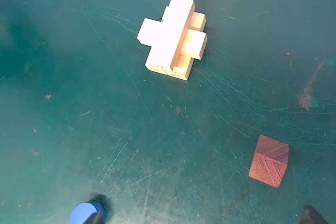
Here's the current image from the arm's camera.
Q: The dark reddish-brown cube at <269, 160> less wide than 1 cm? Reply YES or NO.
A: NO
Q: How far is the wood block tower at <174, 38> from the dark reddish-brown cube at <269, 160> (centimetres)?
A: 14.4 cm
